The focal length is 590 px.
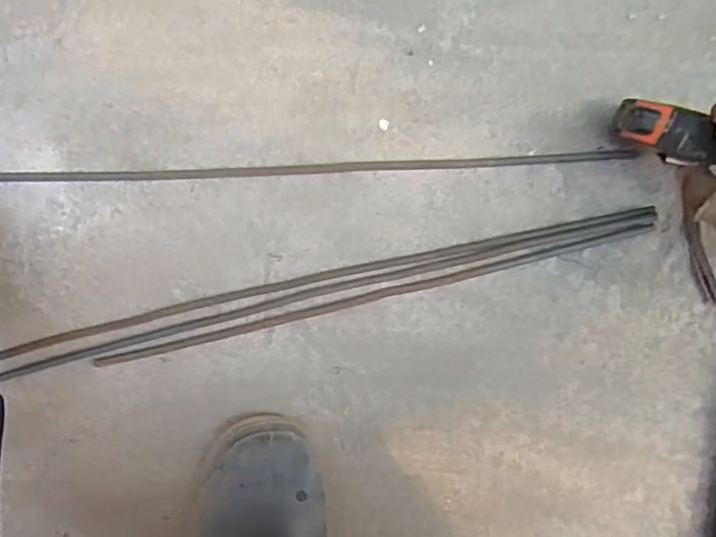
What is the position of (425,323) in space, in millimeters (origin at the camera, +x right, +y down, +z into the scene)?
(51, 46, 487)

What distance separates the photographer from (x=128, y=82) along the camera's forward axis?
1.510 feet

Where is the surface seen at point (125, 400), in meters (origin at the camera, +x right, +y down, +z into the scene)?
(-0.194, 0.110, 0.467)

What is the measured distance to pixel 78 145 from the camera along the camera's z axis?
45.8 cm

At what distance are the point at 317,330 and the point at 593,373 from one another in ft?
0.743

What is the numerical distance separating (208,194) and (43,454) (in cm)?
26.0

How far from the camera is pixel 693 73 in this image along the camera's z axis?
0.505 meters

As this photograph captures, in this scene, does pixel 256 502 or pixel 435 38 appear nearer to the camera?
pixel 256 502

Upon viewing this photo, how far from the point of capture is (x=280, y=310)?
1.561ft

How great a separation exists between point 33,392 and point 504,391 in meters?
0.389

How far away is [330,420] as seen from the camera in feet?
1.586

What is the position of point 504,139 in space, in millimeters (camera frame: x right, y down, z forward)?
(111, -98, 490)

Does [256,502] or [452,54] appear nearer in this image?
[256,502]

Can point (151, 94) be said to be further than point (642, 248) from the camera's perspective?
No

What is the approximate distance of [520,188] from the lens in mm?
493

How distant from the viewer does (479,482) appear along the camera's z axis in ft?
1.639

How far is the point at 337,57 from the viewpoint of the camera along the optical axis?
0.472 m

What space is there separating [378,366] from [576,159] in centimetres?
22.5

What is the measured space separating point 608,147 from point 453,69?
137 millimetres

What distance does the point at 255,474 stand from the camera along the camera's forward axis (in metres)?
0.439

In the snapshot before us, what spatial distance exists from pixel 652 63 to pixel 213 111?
34.1cm
